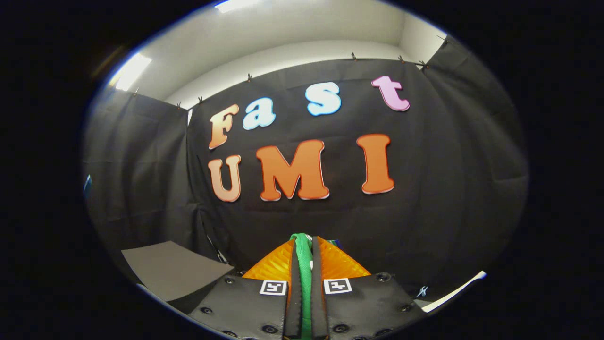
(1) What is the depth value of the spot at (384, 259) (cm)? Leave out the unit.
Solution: 64.3
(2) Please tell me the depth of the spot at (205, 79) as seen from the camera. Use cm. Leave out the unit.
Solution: 121.2
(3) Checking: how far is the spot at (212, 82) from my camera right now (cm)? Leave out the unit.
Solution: 113.5
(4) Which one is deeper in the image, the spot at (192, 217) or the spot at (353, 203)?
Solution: spot at (192, 217)
